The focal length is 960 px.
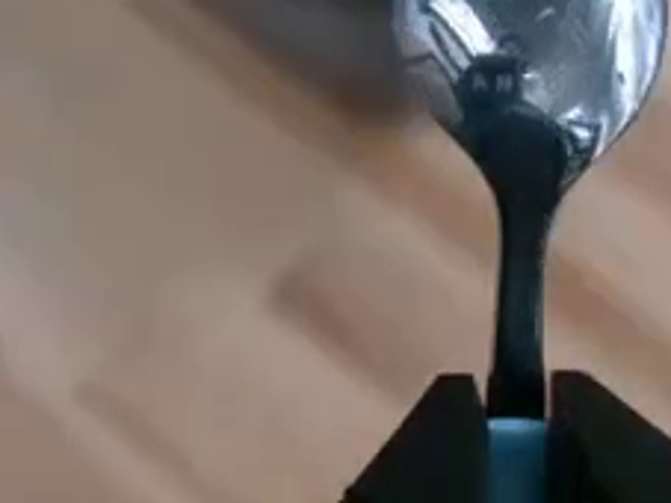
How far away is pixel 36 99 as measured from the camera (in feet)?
0.904

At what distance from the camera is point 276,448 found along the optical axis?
0.824ft

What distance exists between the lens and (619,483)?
0.074 m

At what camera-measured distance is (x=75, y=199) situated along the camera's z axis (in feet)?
0.881

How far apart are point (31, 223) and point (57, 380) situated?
0.143ft

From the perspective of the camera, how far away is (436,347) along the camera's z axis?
25.7 cm

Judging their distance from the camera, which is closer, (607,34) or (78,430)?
(607,34)

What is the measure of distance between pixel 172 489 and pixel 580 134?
174mm

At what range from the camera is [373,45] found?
0.276 meters

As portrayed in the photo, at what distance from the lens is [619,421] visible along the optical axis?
8.8 cm

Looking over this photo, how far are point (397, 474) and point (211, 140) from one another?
0.670 feet

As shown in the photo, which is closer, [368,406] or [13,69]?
[368,406]

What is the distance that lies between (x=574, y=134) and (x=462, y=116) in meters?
0.013

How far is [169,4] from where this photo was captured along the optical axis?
282mm

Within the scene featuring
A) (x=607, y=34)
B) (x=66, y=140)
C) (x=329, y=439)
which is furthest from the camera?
(x=66, y=140)

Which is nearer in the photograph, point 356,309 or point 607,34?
point 607,34

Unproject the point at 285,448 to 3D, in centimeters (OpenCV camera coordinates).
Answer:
(-1.2, 5.1, 25.1)

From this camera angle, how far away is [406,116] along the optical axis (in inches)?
10.73

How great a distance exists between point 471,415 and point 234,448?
6.65 inches

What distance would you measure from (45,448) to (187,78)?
10.7cm

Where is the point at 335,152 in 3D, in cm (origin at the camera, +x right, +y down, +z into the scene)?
(0.1, -2.8, 27.1)

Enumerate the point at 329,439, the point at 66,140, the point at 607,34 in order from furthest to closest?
1. the point at 66,140
2. the point at 329,439
3. the point at 607,34

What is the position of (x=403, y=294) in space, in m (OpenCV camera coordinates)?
(0.019, 0.012, 0.260)
